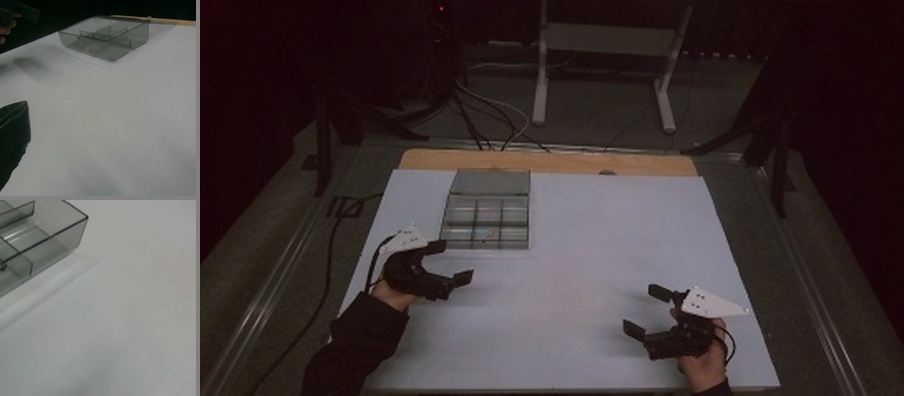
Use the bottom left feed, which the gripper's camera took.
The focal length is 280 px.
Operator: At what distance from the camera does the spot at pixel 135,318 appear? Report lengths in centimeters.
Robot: 23.5cm or so.
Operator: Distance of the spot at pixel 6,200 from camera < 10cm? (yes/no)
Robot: no
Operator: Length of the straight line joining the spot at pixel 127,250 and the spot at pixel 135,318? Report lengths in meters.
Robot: About 0.084m apart.
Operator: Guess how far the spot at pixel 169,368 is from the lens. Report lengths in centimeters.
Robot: Close to 21.5cm.
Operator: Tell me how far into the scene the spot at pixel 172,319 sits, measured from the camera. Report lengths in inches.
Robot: It's 9.7in away.
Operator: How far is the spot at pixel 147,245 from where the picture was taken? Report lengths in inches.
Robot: The depth is 12.0in.
